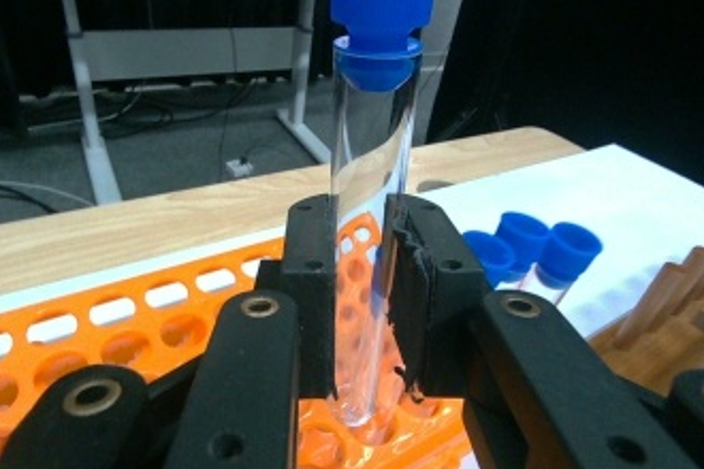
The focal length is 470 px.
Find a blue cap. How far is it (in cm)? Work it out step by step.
Pixel: (491, 250)
Opposite edges: (479, 231), (504, 273)
Size in pixels = √((504 - 479)² + (273 - 231)²) = 49 px
True size ≈ 1.5 cm
Depth = focal length · true size / size in pixels = 470 · 1.5 / 49 = 14.4 cm
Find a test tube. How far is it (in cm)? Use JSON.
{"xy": [376, 75], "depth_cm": 6.4}
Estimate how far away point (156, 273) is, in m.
0.21
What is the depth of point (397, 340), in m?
0.09
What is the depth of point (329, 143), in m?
1.85
